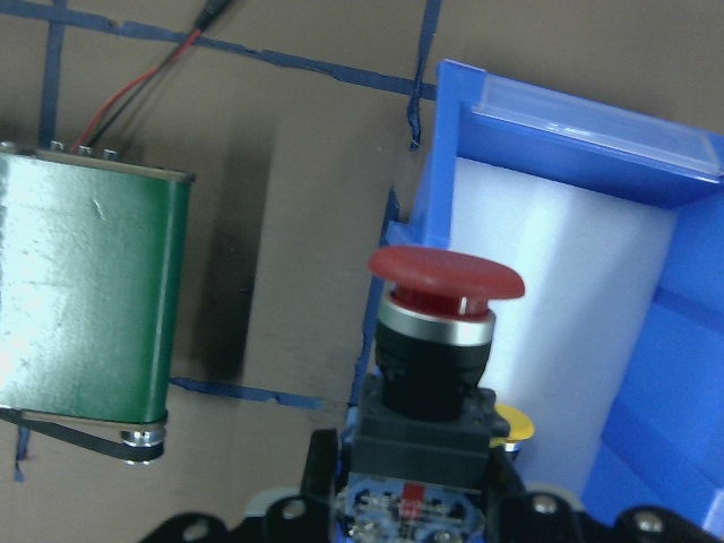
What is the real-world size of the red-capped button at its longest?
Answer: Approx. 4.0 cm.
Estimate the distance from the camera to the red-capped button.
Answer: Approx. 13.3 cm.
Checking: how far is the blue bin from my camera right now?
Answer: Approx. 32.7 cm.
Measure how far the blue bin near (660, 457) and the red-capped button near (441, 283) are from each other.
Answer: Approx. 27.9 cm.
